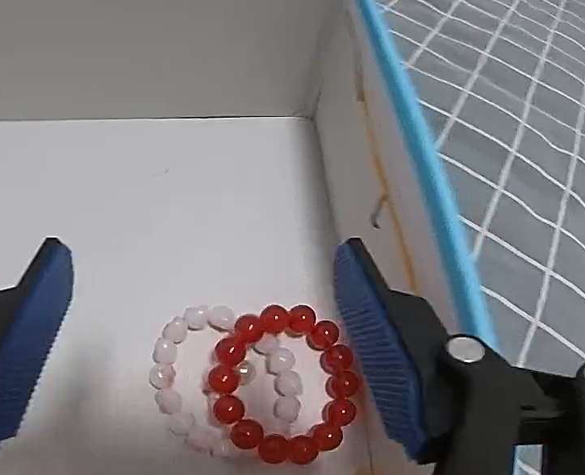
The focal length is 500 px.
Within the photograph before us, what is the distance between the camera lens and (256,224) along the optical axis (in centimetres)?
26.7

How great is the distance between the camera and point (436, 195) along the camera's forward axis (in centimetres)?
15.2

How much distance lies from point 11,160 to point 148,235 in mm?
99

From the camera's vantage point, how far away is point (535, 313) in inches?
10.20

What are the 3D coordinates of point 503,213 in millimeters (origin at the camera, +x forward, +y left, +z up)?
(292, -132, 9)

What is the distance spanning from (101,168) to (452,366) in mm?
238

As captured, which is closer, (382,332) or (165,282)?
(382,332)

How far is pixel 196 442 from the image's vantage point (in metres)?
0.212

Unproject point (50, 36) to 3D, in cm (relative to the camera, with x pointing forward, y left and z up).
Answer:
(22.0, 12.5, 10.1)

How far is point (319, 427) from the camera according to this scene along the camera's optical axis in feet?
0.718

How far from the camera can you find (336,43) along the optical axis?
0.781ft

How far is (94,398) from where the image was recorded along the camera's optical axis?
0.696ft

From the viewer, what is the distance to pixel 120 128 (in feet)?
0.924

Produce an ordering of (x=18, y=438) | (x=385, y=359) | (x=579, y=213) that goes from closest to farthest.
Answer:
(x=385, y=359) < (x=18, y=438) < (x=579, y=213)

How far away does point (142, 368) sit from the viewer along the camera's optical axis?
0.732 feet

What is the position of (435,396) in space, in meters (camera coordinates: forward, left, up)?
(0.078, -0.024, -0.027)

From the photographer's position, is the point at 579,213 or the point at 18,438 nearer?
the point at 18,438

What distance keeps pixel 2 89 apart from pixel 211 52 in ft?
0.424

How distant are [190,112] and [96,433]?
191 millimetres

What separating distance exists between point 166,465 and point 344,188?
0.158 metres

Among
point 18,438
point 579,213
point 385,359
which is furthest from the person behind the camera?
point 579,213

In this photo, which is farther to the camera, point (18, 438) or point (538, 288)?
point (538, 288)

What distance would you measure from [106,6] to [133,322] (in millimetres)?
157
